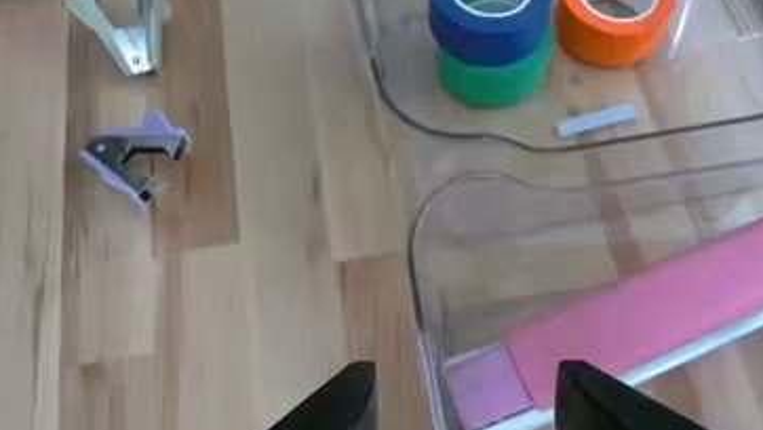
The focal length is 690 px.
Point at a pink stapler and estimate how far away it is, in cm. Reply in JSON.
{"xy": [675, 313], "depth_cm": 24.9}
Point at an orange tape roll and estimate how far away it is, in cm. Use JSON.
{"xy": [616, 3], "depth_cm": 38.5}
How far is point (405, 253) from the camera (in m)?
0.338
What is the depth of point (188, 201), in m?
0.348
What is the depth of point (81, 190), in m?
0.350
